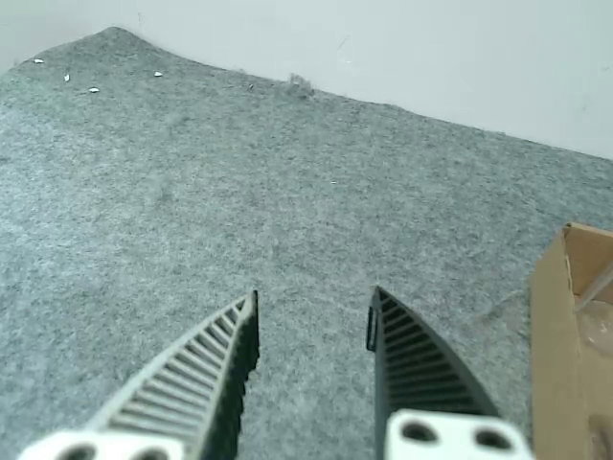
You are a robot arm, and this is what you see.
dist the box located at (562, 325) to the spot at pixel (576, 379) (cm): 3.8
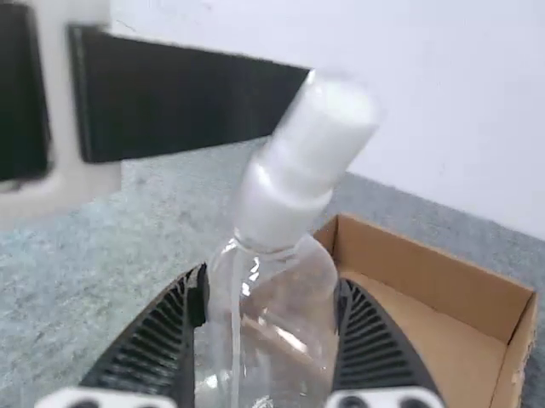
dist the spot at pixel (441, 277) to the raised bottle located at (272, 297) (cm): 22.0
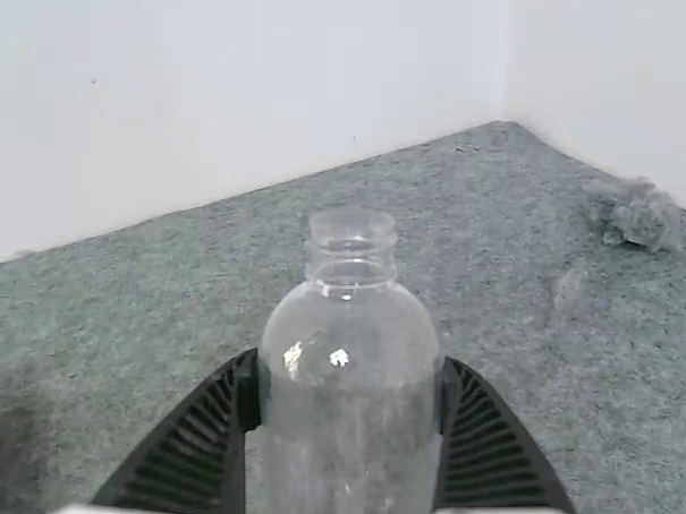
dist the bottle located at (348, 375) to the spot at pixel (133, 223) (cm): 38.6
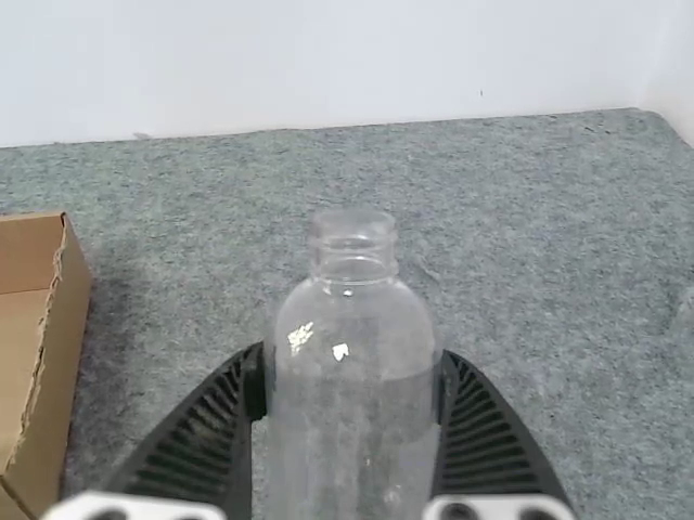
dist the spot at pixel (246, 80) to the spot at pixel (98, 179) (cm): 13.7
